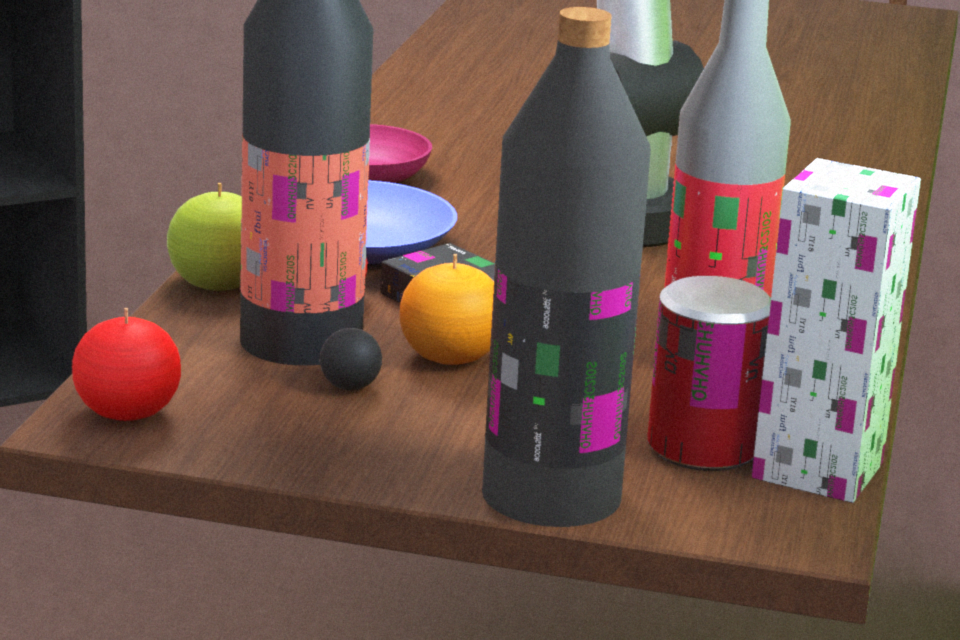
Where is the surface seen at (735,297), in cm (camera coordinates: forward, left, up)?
(147.0, -16.4, 1.4)

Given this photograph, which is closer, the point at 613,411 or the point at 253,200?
the point at 613,411

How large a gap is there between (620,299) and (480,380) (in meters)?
0.26

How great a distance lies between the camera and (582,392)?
4.493ft

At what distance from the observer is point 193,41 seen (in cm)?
497.0

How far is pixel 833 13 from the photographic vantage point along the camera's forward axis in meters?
2.57

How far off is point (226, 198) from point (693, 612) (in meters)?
1.26

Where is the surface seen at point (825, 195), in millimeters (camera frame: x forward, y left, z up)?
(1392, -210, 76)

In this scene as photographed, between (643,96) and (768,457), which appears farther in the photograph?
(643,96)

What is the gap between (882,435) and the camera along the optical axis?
148.9cm

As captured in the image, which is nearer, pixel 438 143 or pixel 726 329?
pixel 726 329

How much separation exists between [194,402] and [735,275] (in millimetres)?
380

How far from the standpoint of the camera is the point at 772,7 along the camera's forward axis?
8.475ft

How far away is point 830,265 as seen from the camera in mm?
1405

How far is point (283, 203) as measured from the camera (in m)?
1.56

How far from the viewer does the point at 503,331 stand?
54.12 inches

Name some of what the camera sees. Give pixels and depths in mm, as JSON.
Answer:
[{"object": "box", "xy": [834, 327], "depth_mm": 1418}, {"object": "bottle", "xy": [566, 287], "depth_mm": 1342}]

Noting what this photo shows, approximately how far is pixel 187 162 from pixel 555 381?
2946mm
